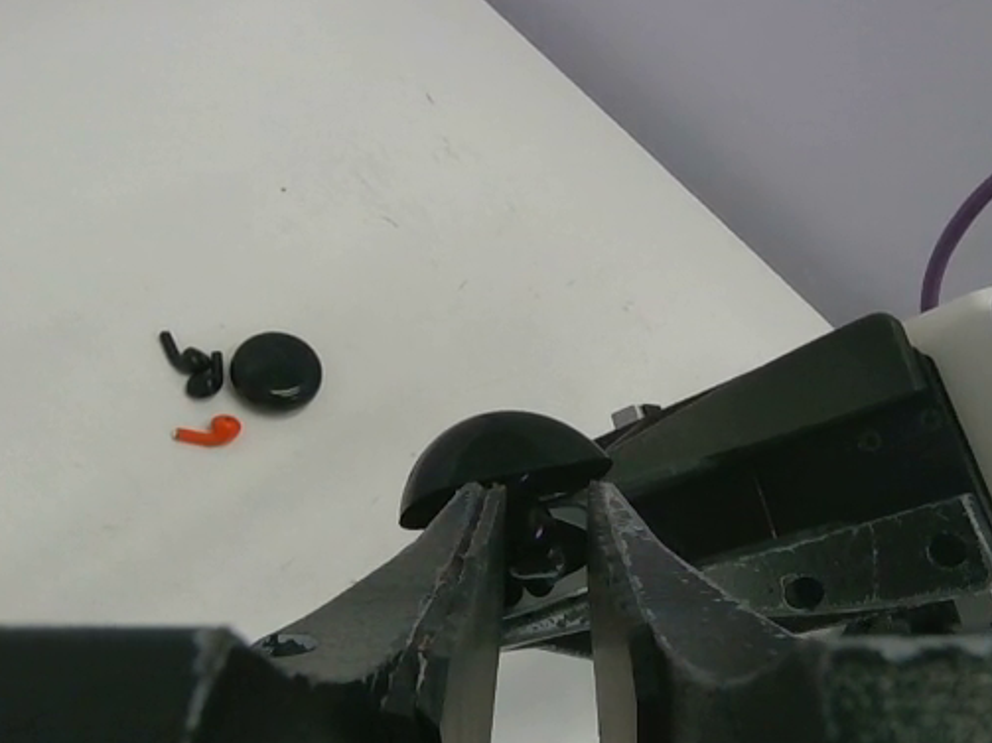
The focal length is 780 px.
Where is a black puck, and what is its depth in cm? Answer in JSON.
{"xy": [277, 373], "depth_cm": 42.6}
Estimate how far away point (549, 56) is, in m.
0.77
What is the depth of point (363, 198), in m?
0.54
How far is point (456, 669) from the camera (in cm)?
8.2
